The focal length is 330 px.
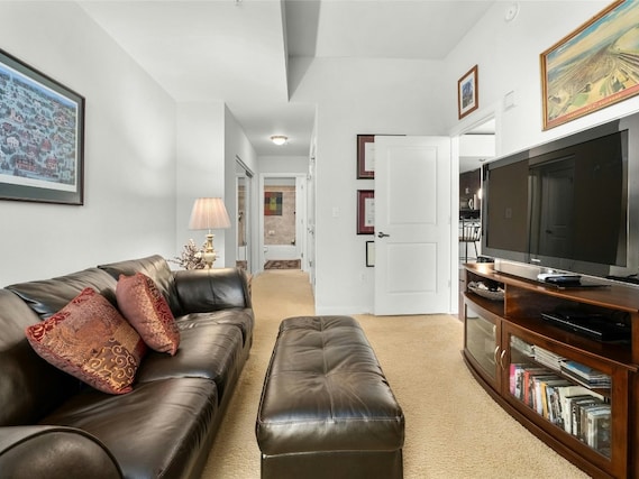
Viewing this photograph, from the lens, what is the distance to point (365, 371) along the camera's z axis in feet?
4.61

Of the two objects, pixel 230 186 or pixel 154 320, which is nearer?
pixel 154 320

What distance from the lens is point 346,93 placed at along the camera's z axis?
12.2ft

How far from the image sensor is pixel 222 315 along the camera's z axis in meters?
2.18

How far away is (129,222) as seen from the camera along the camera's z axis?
2.70 m

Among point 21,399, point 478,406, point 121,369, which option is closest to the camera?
point 21,399

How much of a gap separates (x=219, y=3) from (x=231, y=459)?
8.31 feet

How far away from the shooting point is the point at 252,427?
5.50 ft

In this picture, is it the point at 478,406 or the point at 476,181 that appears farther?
the point at 476,181

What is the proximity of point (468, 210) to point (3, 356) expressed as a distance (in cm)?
711

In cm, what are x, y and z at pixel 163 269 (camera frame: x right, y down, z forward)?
(-116, 22, 244)

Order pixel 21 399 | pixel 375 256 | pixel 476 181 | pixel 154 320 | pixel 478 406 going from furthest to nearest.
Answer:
pixel 476 181
pixel 375 256
pixel 478 406
pixel 154 320
pixel 21 399

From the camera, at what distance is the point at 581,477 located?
1376 mm

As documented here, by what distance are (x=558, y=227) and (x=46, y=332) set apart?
226 cm

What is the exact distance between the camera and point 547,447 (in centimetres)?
155

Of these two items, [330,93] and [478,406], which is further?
[330,93]

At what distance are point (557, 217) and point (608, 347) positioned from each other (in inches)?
26.0

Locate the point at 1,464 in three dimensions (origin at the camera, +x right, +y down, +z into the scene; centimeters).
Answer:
(-52, 37, 53)

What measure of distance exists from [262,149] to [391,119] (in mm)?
3155

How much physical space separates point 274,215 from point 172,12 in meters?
6.40

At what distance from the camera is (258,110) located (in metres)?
4.06

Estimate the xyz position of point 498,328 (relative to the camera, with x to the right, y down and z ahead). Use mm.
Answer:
(1017, 506, 1906)

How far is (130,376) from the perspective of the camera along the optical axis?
128 cm
